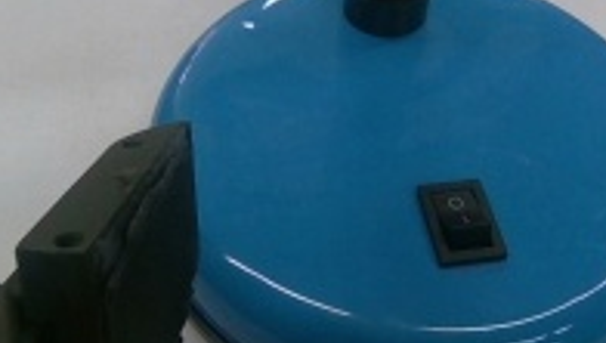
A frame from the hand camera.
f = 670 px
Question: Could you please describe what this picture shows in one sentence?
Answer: A dark gripper finger is at the left, near a shiny blue rounded object that has a black rocker switch set into it and a black knob-like part at the top, all against a pale background.

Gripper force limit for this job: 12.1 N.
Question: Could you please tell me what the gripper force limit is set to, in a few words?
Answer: 12.1 N

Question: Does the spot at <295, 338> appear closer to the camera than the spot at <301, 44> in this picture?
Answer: Yes.

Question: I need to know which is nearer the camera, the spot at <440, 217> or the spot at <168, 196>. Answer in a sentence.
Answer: Between the spot at <168, 196> and the spot at <440, 217>, the nearer to the camera turns out to be the spot at <168, 196>.

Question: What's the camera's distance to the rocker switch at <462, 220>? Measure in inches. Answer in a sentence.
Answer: Measured from the camera, the rocker switch at <462, 220> is 5.7 in away.

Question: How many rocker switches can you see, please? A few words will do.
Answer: One rocker switch

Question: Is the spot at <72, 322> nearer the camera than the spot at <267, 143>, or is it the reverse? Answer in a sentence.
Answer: In the comparison between the spot at <72, 322> and the spot at <267, 143>, the closer to the camera is the spot at <72, 322>.

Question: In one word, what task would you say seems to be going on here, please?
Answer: Switching

